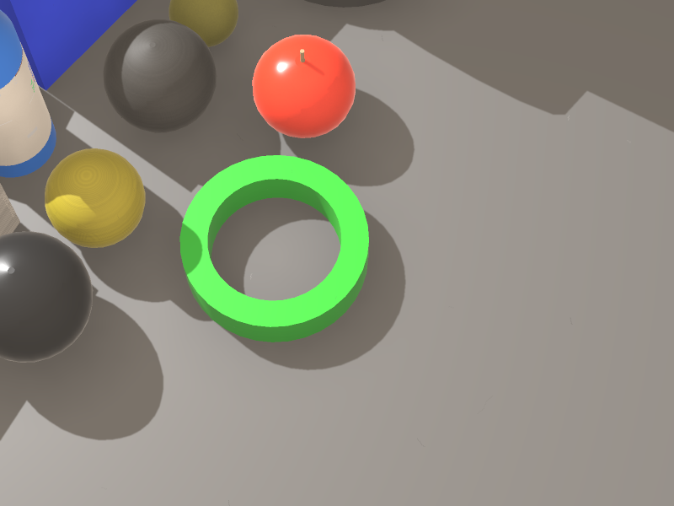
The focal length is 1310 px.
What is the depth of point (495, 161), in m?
0.790
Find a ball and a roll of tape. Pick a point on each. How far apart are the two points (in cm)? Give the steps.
Ball: at (159, 75), depth ≈ 74.4 cm
Roll of tape: at (255, 187), depth ≈ 76.5 cm
Offset across the image ≈ 8.2 cm
Depth offset = 76.5 − 74.4 = 2.1 cm
Distance = √(offset across the image² + depth offset²) = √(8.2² + 2.1²) = 8.5 cm
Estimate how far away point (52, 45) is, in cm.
78.7
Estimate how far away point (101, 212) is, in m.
0.723
